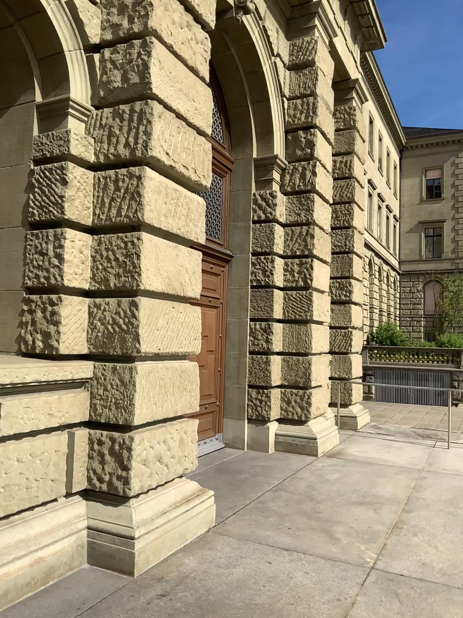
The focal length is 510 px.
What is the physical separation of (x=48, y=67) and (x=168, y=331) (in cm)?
232

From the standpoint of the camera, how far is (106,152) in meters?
4.11

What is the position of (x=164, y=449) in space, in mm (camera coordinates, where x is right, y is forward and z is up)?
(-548, 4207, -1206)

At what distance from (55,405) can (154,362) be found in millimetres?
801

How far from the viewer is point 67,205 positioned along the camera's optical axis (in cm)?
401

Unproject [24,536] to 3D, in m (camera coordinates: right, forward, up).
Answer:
(-1.31, 3.24, -1.48)

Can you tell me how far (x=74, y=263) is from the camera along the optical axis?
3.95 m

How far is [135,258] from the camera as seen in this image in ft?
13.0

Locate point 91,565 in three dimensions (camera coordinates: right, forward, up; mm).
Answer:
(-1015, 3736, -1916)

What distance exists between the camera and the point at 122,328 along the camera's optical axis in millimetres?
3941

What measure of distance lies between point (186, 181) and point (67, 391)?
6.46 ft

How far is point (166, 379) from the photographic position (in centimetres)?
416

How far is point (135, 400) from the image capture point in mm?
3807

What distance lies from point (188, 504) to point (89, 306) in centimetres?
179

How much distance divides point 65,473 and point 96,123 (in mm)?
2726

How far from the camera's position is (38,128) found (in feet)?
13.6

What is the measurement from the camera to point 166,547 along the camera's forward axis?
3.89 metres

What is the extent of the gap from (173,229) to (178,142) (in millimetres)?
732
